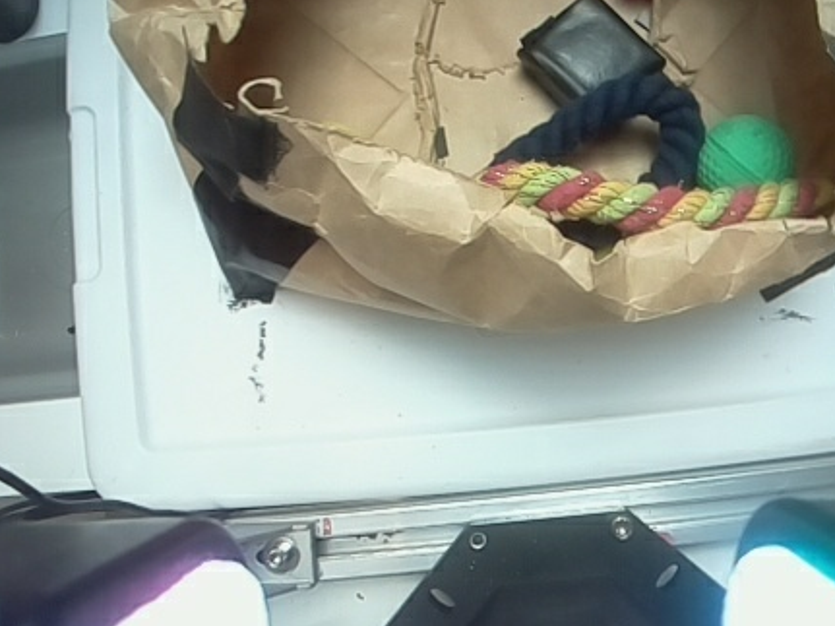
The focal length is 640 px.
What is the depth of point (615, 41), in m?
0.27
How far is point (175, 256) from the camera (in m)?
0.29
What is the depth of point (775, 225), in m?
0.17
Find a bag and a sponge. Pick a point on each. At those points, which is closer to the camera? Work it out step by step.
Bag: at (448, 229), depth ~ 17.3 cm
Sponge: at (742, 154), depth ~ 25.2 cm
Comparison: 17.3 < 25.2
Closer to the camera: bag
